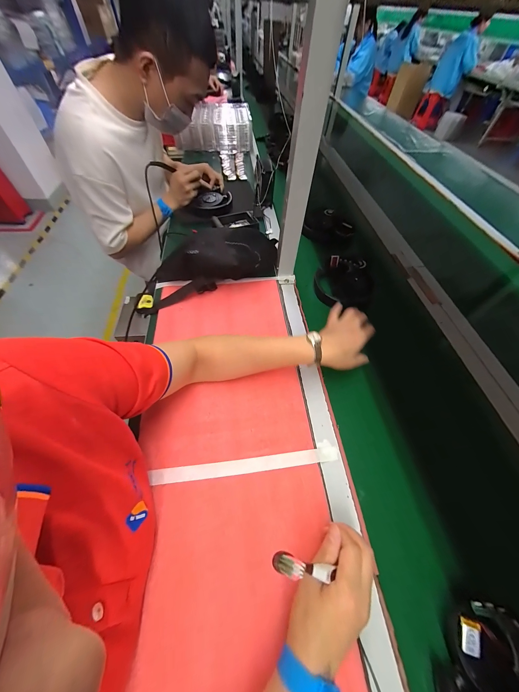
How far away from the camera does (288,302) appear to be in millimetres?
561

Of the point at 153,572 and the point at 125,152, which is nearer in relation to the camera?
the point at 153,572

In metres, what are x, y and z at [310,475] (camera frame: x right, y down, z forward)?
(0.076, 0.192, 0.345)

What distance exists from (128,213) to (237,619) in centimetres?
89.7

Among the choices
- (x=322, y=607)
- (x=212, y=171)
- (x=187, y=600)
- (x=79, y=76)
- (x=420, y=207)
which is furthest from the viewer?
(x=420, y=207)

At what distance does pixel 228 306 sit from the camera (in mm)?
554

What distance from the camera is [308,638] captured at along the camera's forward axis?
0.22 meters

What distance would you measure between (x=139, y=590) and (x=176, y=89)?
3.138ft

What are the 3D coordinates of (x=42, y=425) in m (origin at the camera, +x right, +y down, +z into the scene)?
(-0.165, 0.061, 0.177)

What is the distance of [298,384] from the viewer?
16.68 inches

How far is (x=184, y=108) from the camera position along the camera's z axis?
25.61 inches

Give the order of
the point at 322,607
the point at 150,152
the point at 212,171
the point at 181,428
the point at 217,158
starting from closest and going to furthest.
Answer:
1. the point at 322,607
2. the point at 181,428
3. the point at 150,152
4. the point at 212,171
5. the point at 217,158

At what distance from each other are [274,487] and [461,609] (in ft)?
0.80

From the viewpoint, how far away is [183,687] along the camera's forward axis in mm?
237

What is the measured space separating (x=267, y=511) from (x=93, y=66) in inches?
40.49

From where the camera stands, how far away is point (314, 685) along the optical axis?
206 millimetres

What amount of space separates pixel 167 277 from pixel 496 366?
74.0 cm

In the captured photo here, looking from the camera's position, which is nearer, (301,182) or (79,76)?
(301,182)

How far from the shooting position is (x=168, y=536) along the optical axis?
0.974 ft

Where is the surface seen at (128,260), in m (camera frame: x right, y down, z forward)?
(-0.511, -0.334, 0.906)

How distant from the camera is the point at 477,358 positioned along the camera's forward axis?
0.49 metres

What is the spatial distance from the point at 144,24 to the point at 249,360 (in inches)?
29.69

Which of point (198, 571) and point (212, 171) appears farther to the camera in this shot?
point (212, 171)
